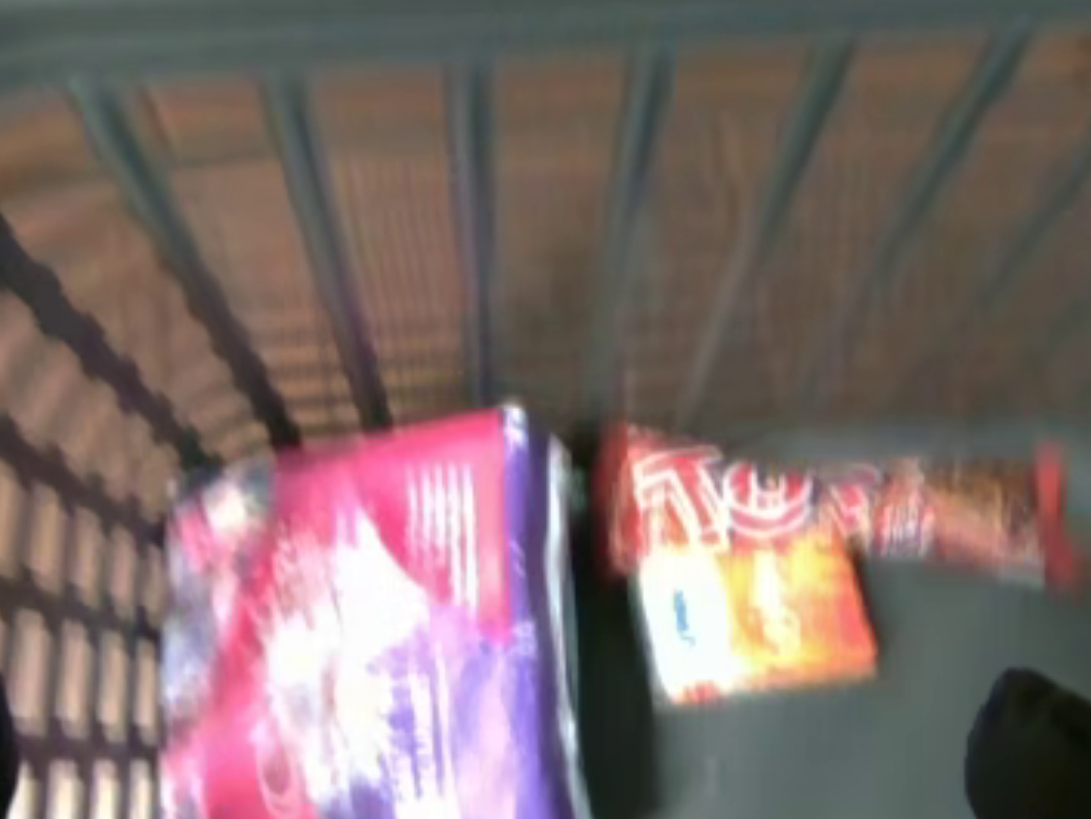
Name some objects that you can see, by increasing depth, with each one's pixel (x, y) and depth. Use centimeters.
1. red and orange snack wrapper: [743, 585]; 33.6 cm
2. red and orange snack wrapper: [993, 517]; 35.6 cm

